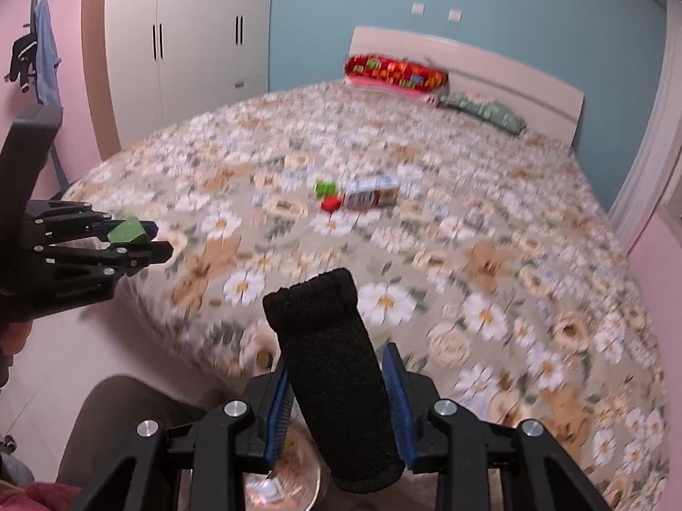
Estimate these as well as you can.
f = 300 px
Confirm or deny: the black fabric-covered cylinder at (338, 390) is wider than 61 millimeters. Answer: No.
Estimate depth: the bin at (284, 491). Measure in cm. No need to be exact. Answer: 62 centimeters.
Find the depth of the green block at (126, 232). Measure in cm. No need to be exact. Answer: 18 centimeters.
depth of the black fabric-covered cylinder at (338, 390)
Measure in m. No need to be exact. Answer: 0.09 meters.
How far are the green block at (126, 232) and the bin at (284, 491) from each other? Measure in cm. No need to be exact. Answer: 73 centimeters.
